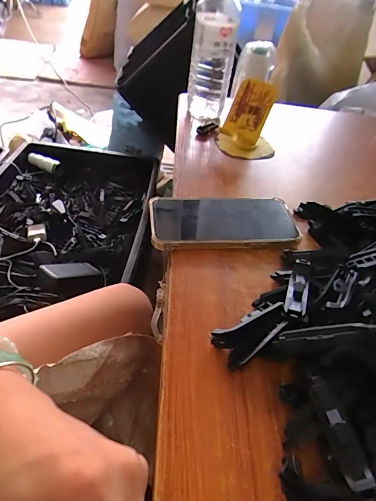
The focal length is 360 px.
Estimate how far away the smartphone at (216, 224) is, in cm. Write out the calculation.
Edges: (150, 224), (296, 224)
True size parallel to the image plane ≈ 16.8 cm
Size in the image = 296 − 150 = 146 px
Distance = focal length × true size / size in the image = 360 × 16.8 / 146 = 41.4 cm
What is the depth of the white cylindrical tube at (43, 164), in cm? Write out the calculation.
Edges: (27, 155), (57, 168)
True size parallel to the image plane ≈ 9.6 cm
Size in the image = √((57 − 27)² + (168 − 155)²) = 33 px
Distance = focal length × true size / size in the image = 360 × 9.6 / 33 = 104.7 cm
